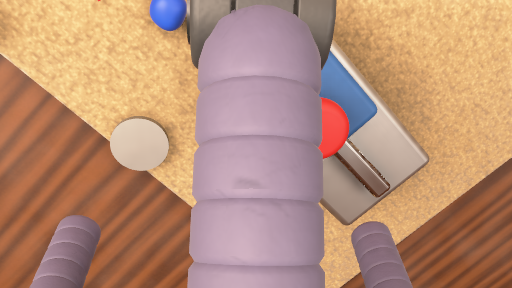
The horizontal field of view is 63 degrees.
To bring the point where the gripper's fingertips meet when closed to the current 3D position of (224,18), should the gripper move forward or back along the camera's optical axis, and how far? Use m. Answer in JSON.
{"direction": "back", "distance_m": 0.086}

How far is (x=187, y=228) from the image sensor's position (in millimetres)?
334

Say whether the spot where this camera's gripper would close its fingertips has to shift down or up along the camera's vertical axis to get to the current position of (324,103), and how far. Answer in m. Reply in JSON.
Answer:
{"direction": "up", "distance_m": 0.023}

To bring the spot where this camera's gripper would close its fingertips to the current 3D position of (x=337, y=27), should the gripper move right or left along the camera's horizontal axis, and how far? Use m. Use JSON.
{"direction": "right", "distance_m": 0.059}

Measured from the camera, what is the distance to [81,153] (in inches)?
11.74

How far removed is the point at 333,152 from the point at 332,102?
22 mm

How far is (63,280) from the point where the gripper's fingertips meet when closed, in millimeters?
59

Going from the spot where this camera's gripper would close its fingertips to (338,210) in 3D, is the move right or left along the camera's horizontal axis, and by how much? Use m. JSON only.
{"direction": "right", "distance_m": 0.059}

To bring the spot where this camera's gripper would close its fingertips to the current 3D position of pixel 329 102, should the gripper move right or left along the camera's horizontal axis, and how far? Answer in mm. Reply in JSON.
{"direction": "right", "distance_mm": 38}

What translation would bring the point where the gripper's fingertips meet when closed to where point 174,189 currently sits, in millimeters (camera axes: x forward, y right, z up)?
(172, -51, -26)

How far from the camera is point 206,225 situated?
1.56 inches

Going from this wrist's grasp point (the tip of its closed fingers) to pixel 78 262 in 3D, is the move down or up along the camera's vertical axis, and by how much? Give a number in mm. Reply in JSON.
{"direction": "down", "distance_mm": 29}

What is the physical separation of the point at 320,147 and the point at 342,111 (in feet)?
0.060

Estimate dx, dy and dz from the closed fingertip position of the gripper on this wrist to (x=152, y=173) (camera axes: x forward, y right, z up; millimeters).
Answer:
(165, -66, -15)

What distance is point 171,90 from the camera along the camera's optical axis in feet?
0.895

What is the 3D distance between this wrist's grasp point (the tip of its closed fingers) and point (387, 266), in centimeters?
5.8

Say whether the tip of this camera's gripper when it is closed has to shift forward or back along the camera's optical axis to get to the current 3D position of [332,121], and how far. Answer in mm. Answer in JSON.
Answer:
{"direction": "forward", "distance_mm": 49}

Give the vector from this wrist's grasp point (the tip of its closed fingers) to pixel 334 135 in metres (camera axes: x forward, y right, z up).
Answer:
(0.052, 0.041, 0.010)

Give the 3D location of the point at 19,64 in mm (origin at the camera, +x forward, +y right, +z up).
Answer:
(255, -143, 48)
